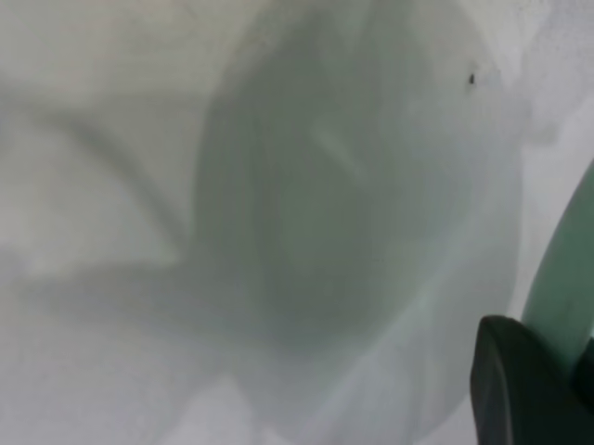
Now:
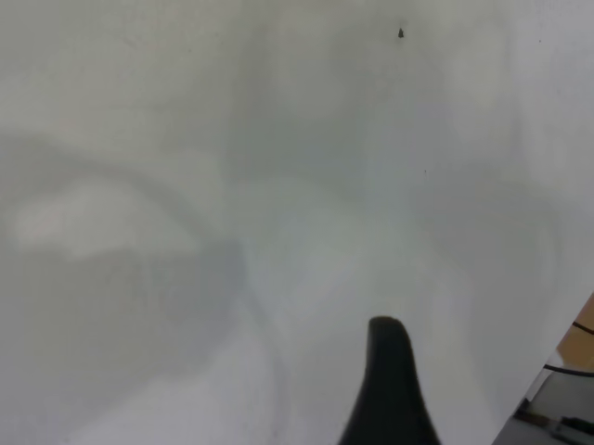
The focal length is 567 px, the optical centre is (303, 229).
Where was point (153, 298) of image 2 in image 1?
[157, 380]
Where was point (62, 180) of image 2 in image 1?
[62, 192]
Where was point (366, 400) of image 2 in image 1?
on the gripper
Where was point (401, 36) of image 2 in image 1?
[472, 83]
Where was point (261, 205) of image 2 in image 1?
[306, 261]
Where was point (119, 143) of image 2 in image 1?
[150, 150]
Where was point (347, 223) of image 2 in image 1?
[390, 295]
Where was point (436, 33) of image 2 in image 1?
[499, 86]
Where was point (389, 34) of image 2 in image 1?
[459, 76]
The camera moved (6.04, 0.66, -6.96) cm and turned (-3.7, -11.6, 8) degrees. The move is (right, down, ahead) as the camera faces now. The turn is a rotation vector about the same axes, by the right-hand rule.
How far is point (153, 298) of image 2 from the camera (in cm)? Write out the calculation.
Same point in image 1: (157, 380)
Lens distortion: small
Without the rotation = (157, 380) rotated by (3.7, 11.6, -8) degrees = (295, 348)
Shift in x = 295 − 153 = 142 px
Pixels from centre = 295 − 303 = -8 px
Depth = (focal length × move right − pixels from centre × move ahead) / shift = (567 × 6.04 − (-8) × (-6.96)) / 142 = (3424.68 − 55.68) / 142 = 3369 / 142 = 23.7 cm
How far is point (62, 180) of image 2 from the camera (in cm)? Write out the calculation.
Same point in image 1: (62, 192)
Lens distortion: small
Without the rotation = (62, 192) rotated by (3.7, 11.6, -8) degrees = (182, 183)
Shift in x = 182 − 62 = 120 px
Pixels from centre = 182 − 303 = -121 px
Depth = (focal length × move right − pixels from centre × move ahead) / shift = (567 × 6.04 − (-121) × (-6.96)) / 120 = (3424.68 − 842.16) / 120 = 2582.52 / 120 = 21.5 cm
